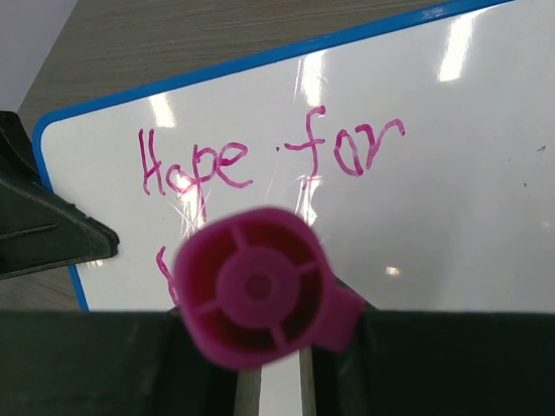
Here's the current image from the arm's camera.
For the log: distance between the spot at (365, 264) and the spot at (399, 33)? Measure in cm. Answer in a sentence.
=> distance from the spot at (365, 264) to the spot at (399, 33) is roughly 10.2 cm
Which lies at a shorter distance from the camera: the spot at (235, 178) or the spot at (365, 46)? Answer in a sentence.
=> Comparing how far the spot at (235, 178) and the spot at (365, 46) are from the camera, the nearer is the spot at (365, 46).
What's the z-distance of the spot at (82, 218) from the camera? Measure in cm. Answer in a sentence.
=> The camera depth at the spot at (82, 218) is 22.9 cm.
